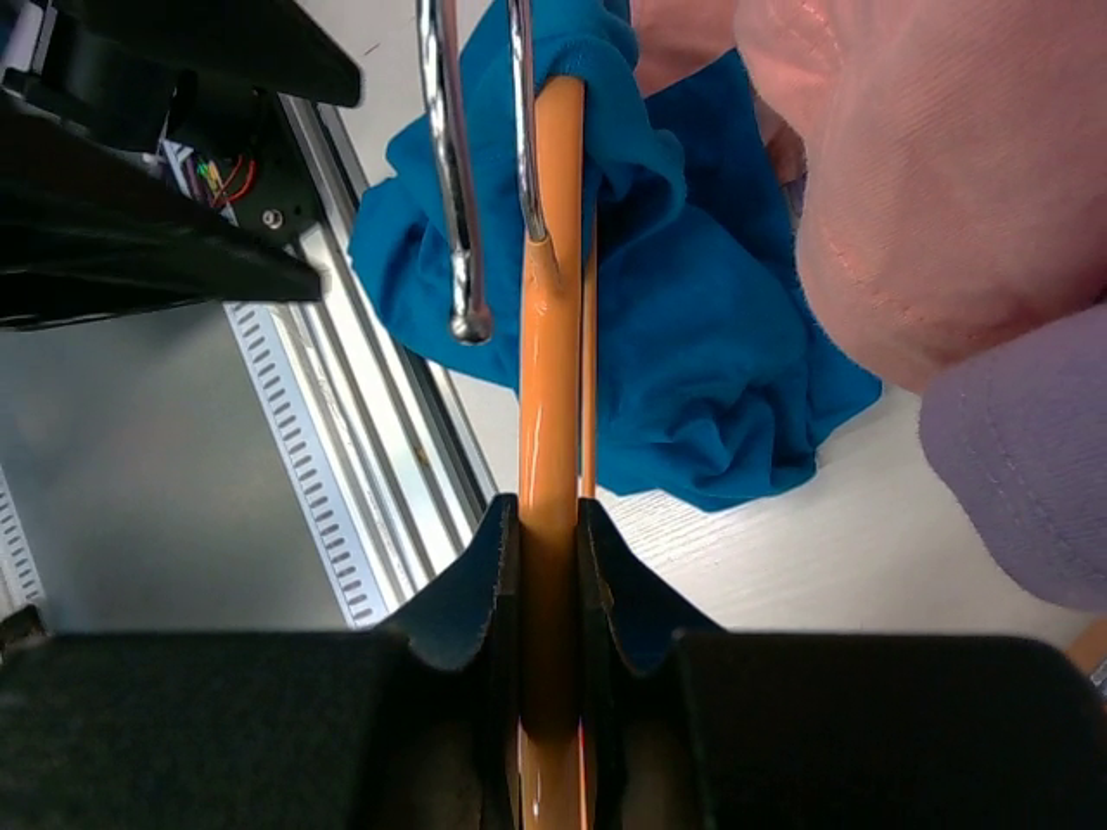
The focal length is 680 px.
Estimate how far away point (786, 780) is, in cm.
2.9
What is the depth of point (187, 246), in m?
0.152
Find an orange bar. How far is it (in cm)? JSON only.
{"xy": [550, 280], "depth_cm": 12.8}
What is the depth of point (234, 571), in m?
0.537
